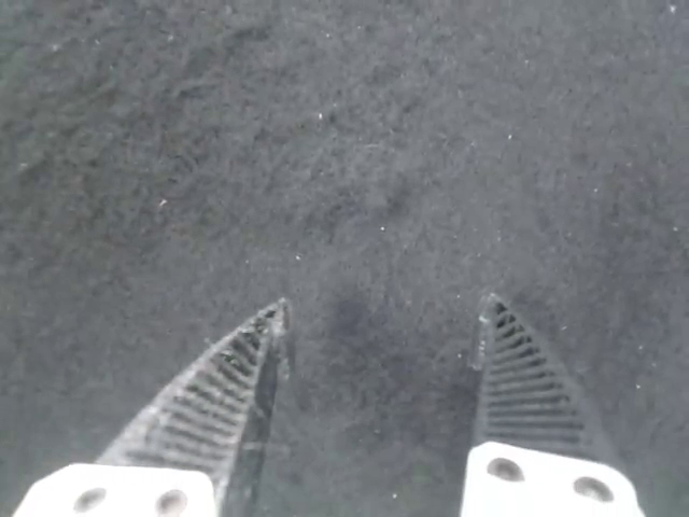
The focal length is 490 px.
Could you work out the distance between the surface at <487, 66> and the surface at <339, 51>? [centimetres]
They're about 4.5 cm apart.
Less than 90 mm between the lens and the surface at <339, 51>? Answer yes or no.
No.
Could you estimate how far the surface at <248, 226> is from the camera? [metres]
That's 0.143 m.
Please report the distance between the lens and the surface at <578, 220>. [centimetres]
The depth is 15.1 cm.
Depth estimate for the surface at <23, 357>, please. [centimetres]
That's 13.8 cm.
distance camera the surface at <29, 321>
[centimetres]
About 13.8 cm.
